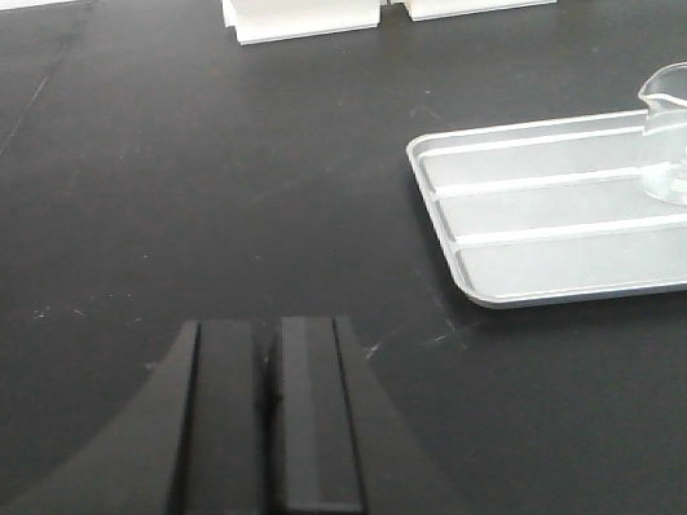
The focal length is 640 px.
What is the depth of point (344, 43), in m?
0.56
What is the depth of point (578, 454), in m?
0.23
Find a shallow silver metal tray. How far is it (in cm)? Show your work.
Pixel: (542, 215)
Edge pixels: (433, 226), (657, 200)
Size in the image = sqrt((657 - 433)^2 + (226 - 200)^2) = 226 px
Physical size: about 11.8 cm
Depth = focal length * physical size / size in the image = 640 * 11.8 / 226 = 33.4 cm
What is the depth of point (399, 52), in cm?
53.2
